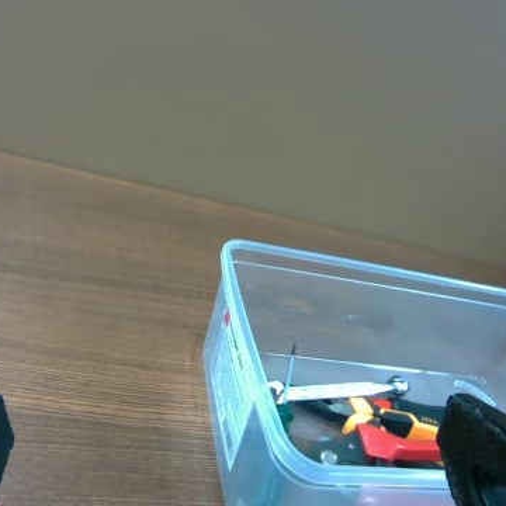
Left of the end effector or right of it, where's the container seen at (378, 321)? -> Right.
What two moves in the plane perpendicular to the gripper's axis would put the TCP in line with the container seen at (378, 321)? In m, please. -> 0.126 m right / 0.146 m down.
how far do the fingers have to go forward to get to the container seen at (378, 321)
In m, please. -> 0.249 m.
